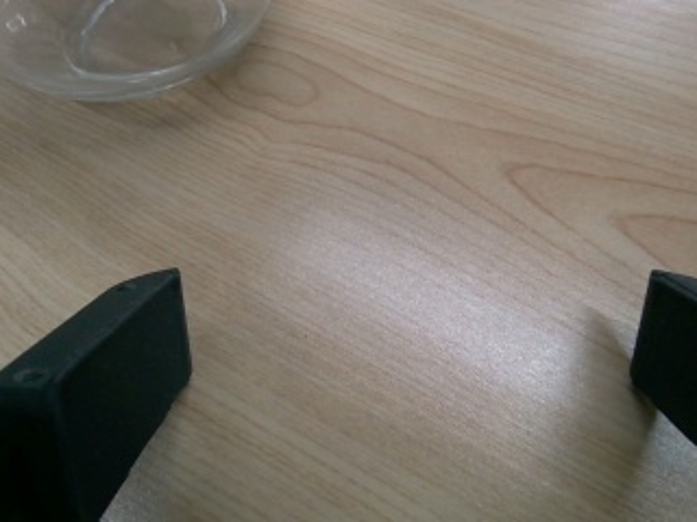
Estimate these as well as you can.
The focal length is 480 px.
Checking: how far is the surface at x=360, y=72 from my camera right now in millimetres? 130
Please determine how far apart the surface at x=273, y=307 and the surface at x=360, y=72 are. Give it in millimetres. 70
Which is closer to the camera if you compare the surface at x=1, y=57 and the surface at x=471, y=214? surface at x=471, y=214
